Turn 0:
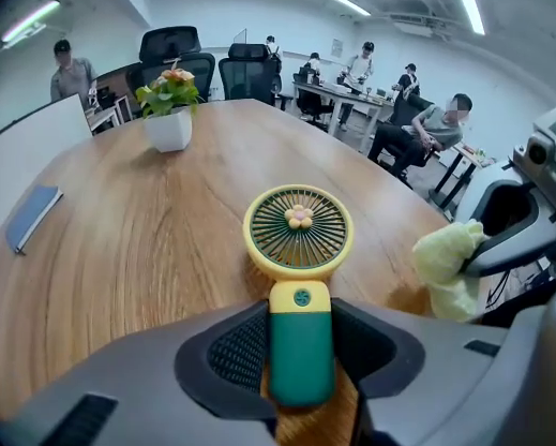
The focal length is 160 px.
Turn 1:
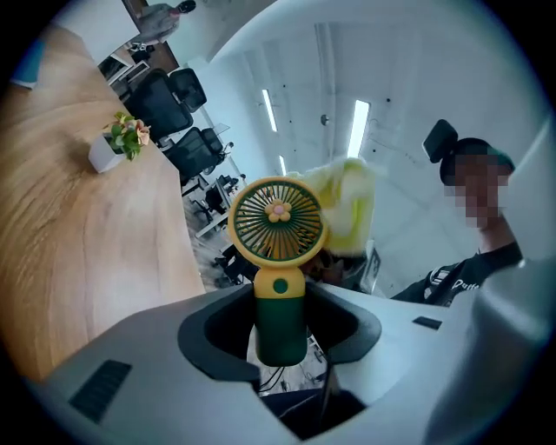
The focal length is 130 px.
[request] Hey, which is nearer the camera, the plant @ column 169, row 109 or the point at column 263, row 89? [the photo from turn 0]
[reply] The plant @ column 169, row 109
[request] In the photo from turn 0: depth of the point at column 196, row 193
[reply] 18.9 cm
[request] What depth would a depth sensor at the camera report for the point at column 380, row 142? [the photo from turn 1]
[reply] 196.8 cm
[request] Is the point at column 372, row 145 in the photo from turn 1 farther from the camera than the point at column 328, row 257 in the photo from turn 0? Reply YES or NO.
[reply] YES
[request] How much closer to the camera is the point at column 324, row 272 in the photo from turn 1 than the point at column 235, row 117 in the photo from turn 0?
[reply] 27.8 cm
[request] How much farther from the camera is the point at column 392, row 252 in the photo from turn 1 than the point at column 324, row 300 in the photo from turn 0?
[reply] 302.5 cm
